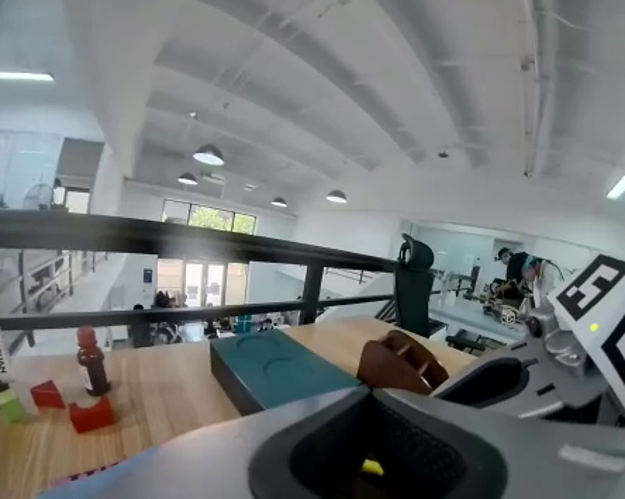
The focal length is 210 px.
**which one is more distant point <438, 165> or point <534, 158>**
point <438, 165>

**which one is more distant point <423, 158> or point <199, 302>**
point <199, 302>

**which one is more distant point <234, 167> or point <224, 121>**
point <234, 167>

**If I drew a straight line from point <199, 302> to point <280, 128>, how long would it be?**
5.79 m

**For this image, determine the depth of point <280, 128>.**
4.85 m

